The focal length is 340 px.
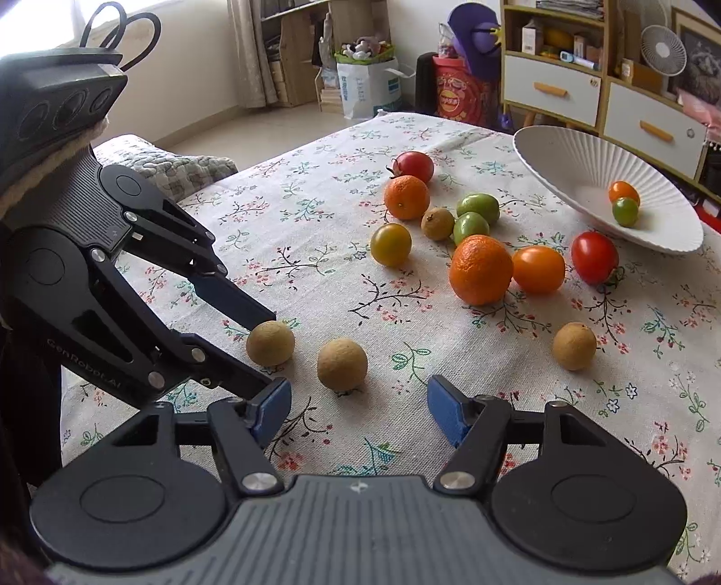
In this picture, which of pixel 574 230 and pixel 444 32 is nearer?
pixel 574 230

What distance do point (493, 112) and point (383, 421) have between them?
57.62 inches

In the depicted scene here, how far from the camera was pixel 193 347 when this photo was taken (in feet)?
0.419

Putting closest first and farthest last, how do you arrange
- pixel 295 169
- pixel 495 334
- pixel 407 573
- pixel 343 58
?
pixel 407 573
pixel 495 334
pixel 295 169
pixel 343 58

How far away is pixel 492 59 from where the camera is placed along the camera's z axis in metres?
0.940

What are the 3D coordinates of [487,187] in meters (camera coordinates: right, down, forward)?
(0.125, -0.113, 0.291)

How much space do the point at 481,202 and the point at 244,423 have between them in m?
0.229

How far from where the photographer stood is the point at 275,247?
0.265 meters

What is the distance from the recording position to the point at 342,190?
0.319 m

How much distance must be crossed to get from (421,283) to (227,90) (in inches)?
95.01

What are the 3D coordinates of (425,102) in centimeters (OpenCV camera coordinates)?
(28.9, -87.0, 122.5)

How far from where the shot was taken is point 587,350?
14.6cm

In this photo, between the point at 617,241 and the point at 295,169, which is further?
the point at 295,169

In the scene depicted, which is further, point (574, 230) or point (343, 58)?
point (343, 58)

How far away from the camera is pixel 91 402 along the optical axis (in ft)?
0.556

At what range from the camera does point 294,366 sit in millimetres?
182

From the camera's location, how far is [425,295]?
209 millimetres

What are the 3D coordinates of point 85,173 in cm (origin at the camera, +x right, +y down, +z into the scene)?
(-14.0, -6.9, 12.0)

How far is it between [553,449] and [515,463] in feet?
0.270

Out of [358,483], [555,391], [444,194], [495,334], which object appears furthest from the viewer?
[444,194]

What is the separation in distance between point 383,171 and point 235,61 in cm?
226.1

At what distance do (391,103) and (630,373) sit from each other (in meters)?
1.669

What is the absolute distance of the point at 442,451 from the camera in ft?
0.457
